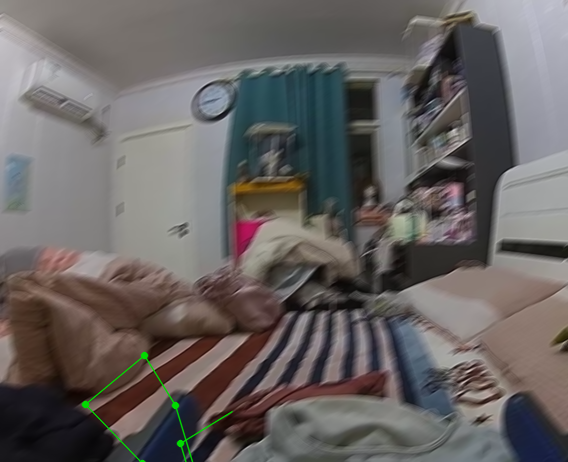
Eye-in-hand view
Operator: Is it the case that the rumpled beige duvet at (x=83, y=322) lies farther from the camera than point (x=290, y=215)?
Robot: no
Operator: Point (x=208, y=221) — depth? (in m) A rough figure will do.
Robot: approx. 3.4 m
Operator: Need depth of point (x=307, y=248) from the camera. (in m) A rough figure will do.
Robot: approx. 2.0 m
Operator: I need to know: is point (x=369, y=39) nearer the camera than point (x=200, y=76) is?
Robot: yes
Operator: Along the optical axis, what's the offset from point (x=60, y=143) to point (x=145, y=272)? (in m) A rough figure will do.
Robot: approx. -1.4 m
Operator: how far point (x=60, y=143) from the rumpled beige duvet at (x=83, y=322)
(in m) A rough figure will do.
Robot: approx. 2.8 m
